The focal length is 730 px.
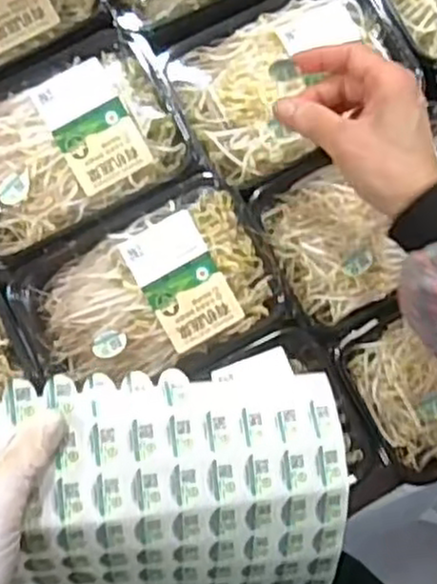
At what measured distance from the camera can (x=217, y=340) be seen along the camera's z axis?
1.733ft

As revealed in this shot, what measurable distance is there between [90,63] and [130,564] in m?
0.352

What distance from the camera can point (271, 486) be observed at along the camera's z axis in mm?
405

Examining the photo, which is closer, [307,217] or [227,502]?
[227,502]

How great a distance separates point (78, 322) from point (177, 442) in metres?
0.166

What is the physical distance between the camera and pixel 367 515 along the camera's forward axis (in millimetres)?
1326

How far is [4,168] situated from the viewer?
53.7 centimetres

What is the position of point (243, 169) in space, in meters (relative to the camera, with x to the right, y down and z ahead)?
(0.019, -0.091, 0.544)

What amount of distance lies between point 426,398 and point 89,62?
13.68 inches

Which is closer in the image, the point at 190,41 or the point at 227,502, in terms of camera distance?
the point at 227,502

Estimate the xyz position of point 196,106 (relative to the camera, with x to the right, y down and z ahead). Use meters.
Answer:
(-0.016, -0.138, 0.549)

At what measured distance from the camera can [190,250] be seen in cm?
52.0

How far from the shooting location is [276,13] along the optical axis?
55.7 centimetres

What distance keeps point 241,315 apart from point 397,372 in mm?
121

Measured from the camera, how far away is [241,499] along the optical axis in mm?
403

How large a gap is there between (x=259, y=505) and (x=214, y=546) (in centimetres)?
3.8

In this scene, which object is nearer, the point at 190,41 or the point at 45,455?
the point at 45,455

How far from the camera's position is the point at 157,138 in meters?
0.548

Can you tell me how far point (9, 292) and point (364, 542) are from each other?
101.5cm

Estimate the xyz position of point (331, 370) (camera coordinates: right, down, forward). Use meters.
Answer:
(0.082, 0.057, 0.520)

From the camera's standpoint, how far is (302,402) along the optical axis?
0.422m
